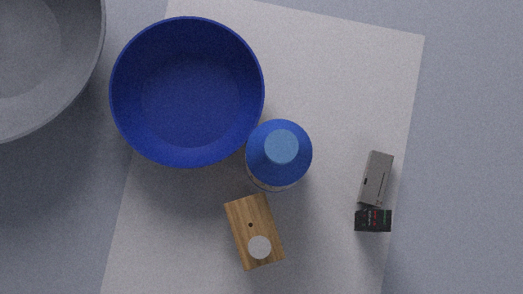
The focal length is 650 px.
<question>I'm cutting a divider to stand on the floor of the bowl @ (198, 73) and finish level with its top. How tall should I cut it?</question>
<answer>4cm.</answer>
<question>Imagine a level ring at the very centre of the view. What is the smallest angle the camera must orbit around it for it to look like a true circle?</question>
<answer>8 deg.</answer>
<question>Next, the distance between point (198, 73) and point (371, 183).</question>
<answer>22cm.</answer>
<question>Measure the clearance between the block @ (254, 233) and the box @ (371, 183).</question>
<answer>9cm.</answer>
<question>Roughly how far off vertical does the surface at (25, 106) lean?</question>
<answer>53 deg.</answer>
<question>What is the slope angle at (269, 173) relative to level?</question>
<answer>54 deg.</answer>
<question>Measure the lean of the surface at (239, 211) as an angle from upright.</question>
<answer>90 deg.</answer>
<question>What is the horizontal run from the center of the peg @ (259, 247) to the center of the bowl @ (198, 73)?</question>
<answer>17cm.</answer>
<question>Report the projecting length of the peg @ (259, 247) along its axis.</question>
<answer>4cm.</answer>
